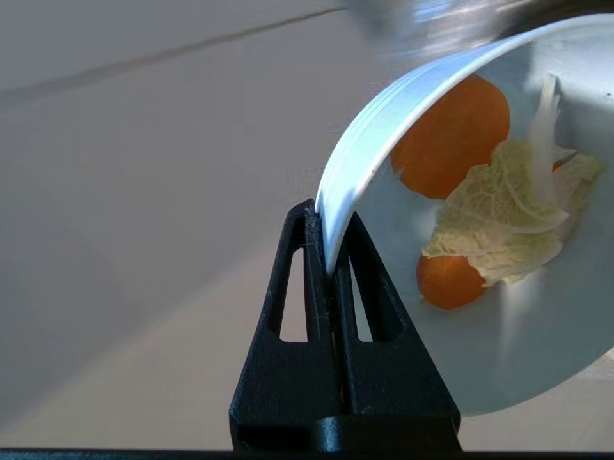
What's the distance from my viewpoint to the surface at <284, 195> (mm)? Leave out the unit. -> 342
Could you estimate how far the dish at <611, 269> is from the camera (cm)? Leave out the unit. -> 18.5
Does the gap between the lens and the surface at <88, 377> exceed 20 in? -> No.
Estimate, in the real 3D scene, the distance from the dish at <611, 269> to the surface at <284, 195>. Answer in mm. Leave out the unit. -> 222
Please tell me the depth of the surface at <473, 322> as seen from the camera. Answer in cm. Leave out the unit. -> 19.4
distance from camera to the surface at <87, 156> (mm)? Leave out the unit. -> 306
